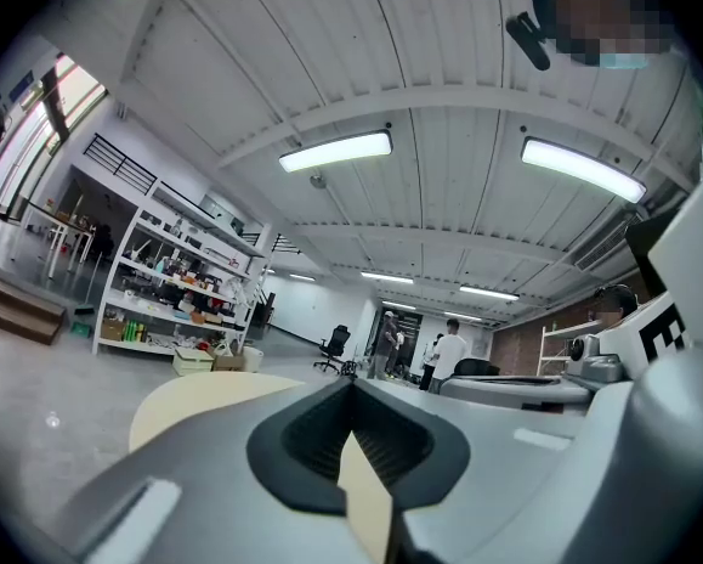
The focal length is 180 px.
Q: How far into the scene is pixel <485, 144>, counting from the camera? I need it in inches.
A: Maybe 46.4 inches.
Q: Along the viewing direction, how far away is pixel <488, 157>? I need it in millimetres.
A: Close to 1281 millimetres.
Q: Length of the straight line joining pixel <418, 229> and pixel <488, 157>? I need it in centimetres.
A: My estimate is 146.3 centimetres.
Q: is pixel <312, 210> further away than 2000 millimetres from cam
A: Yes.
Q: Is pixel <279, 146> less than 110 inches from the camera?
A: Yes.
